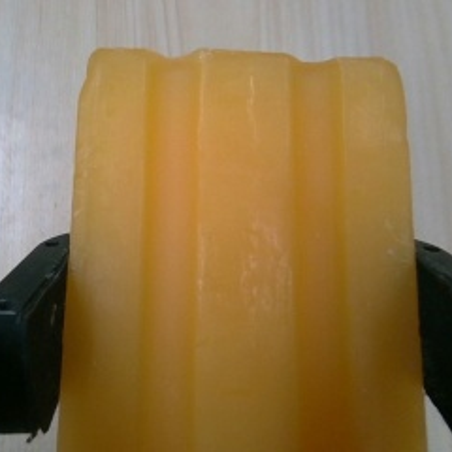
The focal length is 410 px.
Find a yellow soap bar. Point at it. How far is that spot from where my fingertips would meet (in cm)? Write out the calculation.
Where the fingertips would meet: pixel (225, 249), depth ≈ 11.2 cm
Yellow soap bar: pixel (242, 349), depth ≈ 7.2 cm
Ahead = object depth - fingertip depth = 7.2 - 11.2 = -4.0 cm
Right of the fingertips ≈ 0.0 cm
Down from the fingertips ≈ 1.5 cm
Straight-line distance = √(ahead² + right² + down²) = √((-4.0)² + 0.0² + 1.5²) = 4.3 cm
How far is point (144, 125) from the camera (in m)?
0.080
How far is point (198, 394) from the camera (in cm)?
7.2
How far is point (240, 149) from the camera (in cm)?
7.7
